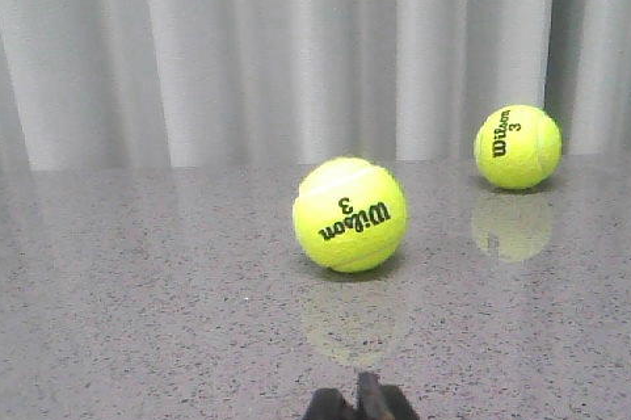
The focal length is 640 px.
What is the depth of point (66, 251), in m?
0.451
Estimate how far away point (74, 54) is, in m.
0.621
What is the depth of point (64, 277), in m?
0.406
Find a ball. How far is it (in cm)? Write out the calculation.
Location: (348, 210)
Opposite edges: (350, 158), (350, 272)
Apparent size = 272 - 158 = 114 px
Physical size ≈ 6.6 cm
Distance = focal length × physical size / apparent size = 640 × 6.6 / 114 = 37.1 cm
